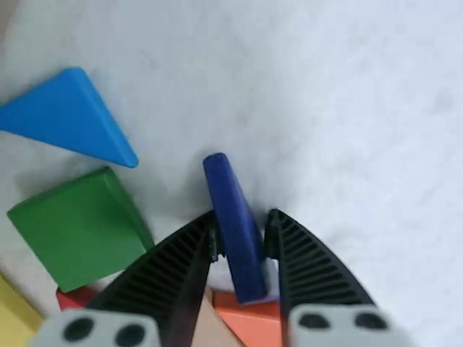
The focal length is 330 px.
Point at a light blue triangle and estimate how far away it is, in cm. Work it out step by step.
Location: (69, 118)
Edge pixels: (65, 148), (86, 74)
Apparent span = √((86 - 65)² + (148 - 74)²) = 77 px
Real span ≈ 2.3 cm
Depth = focal length × real span / apparent span = 330 × 2.3 / 77 = 9.9 cm
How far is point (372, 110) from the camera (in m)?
0.112
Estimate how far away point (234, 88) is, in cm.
10.6
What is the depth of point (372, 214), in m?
0.124
